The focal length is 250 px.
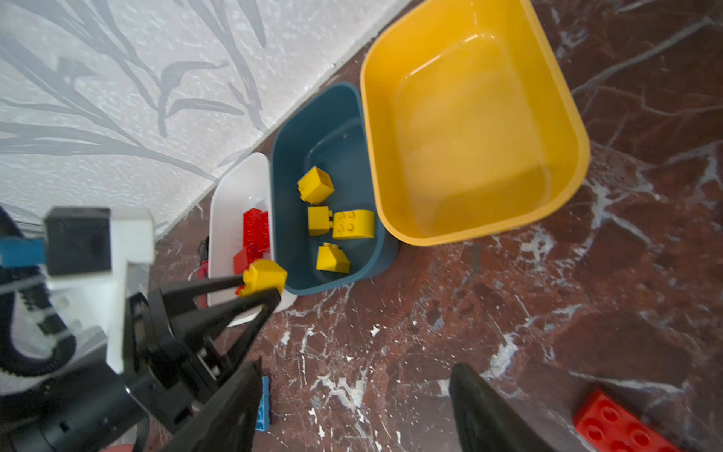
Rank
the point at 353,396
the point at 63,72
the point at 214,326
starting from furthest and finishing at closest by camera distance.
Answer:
1. the point at 63,72
2. the point at 353,396
3. the point at 214,326

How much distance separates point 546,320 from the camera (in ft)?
0.712

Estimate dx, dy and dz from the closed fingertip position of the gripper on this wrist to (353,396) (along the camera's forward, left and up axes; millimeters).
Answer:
(211, -3, -139)

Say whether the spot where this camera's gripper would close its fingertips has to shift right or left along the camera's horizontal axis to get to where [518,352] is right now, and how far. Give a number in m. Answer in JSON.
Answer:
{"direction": "right", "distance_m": 0.148}

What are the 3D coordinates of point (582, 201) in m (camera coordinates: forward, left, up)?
(0.219, -0.199, 0.021)

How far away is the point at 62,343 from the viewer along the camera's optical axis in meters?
0.152

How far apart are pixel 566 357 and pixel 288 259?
300 mm

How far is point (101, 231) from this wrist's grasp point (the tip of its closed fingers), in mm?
153

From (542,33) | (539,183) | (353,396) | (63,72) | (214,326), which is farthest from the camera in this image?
(63,72)

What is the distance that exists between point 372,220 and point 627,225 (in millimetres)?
229

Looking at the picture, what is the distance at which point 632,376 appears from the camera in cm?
18.4

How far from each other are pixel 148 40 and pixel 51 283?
41.1 cm

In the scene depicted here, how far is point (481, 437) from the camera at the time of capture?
7.3 centimetres

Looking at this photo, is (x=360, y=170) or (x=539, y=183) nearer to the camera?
(x=539, y=183)

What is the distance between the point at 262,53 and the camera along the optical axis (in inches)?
17.10

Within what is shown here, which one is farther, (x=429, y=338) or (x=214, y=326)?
(x=429, y=338)

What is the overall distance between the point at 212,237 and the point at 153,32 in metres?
0.299

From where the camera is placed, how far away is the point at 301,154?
0.415m

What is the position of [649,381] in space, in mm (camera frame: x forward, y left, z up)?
(179, -211, -101)

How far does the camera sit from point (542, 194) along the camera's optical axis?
0.758 ft

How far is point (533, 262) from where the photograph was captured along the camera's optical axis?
23.0 centimetres

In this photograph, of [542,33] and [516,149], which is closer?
[542,33]

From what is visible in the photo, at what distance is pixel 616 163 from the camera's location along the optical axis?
0.690 feet

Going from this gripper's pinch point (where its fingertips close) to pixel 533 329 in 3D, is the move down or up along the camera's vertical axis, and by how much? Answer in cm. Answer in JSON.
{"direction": "down", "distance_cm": 3.2}

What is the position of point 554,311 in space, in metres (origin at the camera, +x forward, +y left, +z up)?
(0.215, -0.172, -0.067)

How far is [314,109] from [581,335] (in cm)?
37.3

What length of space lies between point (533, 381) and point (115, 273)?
1.028 feet
